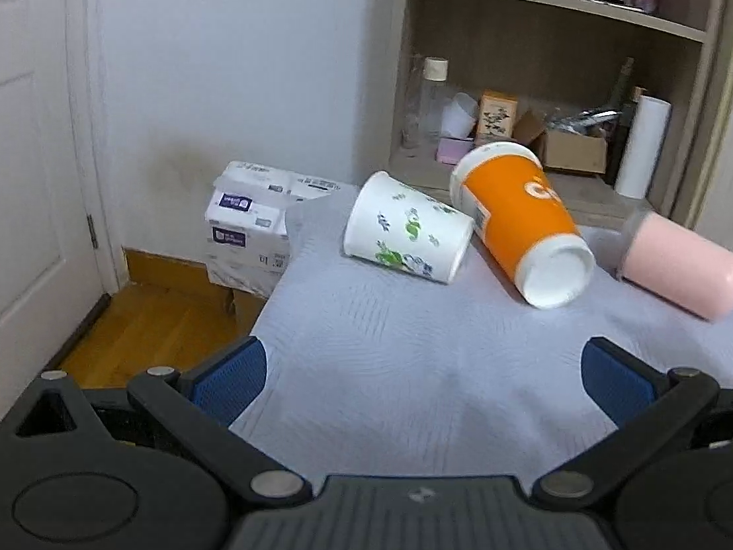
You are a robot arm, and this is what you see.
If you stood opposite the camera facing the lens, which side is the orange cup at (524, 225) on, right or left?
left
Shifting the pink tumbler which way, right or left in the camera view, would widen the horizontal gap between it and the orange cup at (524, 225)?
right
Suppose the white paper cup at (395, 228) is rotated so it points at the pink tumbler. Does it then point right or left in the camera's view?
right
